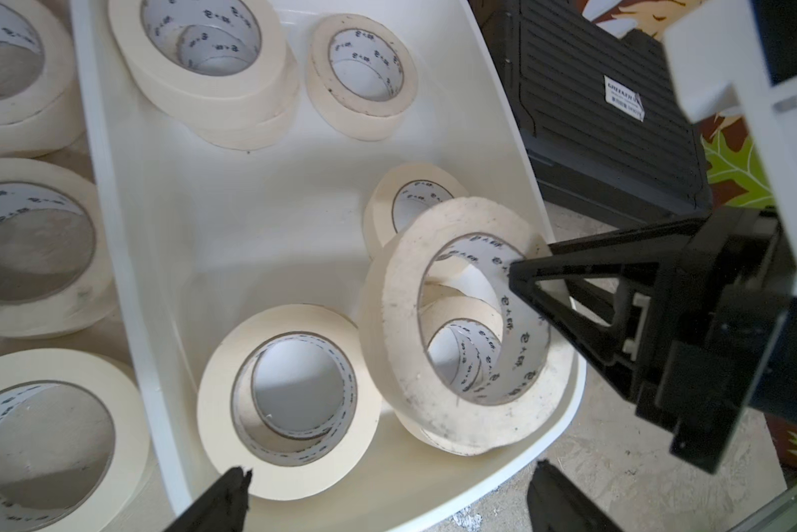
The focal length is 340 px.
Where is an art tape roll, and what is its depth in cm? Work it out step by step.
Location: (14, 192)
Endpoints: (18, 158), (18, 337)
Apparent size = 337 - 158 = 179 px
Actual size ~ 11.4 cm
Depth = focal length * actual size / apparent size = 340 * 11.4 / 179 = 21.7 cm
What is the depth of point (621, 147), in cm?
41.0
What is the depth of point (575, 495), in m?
0.081
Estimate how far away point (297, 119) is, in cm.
34.4
